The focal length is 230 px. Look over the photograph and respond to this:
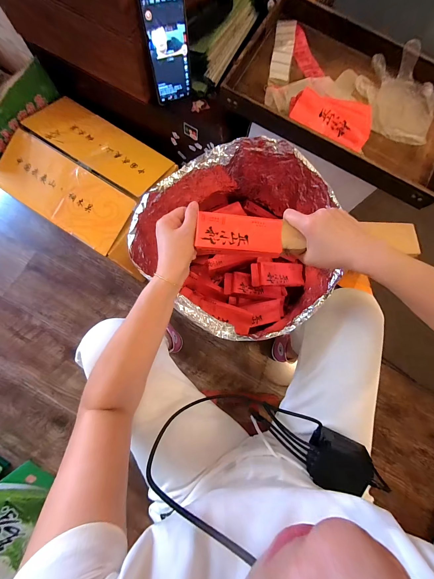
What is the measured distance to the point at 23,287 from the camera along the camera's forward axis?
32.59 inches

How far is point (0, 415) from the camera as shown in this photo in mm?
760

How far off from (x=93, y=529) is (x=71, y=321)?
0.760m

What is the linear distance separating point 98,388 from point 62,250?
75.8cm

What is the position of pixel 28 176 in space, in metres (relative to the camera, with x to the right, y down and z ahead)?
(-0.467, -0.280, 0.583)

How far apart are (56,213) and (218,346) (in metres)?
0.617

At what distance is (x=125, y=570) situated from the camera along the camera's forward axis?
0.175 m

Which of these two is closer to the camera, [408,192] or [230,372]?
[408,192]

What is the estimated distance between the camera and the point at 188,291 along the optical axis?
1.784 feet

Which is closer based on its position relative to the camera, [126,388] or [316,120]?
[126,388]

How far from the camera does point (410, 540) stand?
17.9 cm

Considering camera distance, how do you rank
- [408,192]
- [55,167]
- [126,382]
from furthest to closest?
[55,167], [408,192], [126,382]

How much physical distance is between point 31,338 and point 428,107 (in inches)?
49.50

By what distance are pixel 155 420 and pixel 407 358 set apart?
0.949m

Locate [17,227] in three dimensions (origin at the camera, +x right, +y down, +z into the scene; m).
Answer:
(-0.751, -0.233, 0.882)

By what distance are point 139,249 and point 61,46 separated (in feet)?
1.709

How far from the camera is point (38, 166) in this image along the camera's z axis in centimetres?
58.0

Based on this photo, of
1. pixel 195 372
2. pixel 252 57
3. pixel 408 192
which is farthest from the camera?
pixel 195 372

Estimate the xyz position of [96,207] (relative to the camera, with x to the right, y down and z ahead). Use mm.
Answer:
(-288, -196, 563)

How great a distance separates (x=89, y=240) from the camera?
56.9cm

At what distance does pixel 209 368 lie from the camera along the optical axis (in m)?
0.835

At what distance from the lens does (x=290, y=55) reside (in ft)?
1.659

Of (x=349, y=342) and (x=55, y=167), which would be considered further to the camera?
(x=55, y=167)
